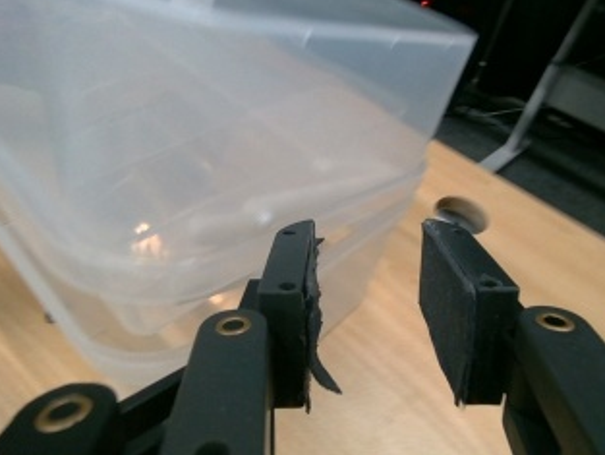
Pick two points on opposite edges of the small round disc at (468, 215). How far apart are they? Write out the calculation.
True size ≈ 4.9 cm
Edges: (439, 202), (488, 224)
Apparent size = √((488 − 439)² + (224 − 202)²) = 54 px
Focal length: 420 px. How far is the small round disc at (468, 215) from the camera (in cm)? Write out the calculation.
Depth = focal length × true size ÷ apparent size = 420 × 4.9 ÷ 54 = 38.1 cm
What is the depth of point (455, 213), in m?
0.391
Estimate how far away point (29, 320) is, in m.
0.251
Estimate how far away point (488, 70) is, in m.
1.931
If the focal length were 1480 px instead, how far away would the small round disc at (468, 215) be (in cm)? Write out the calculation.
Depth = focal length × true size ÷ apparent size = 1480 × 4.9 ÷ 54 = 134.3 cm
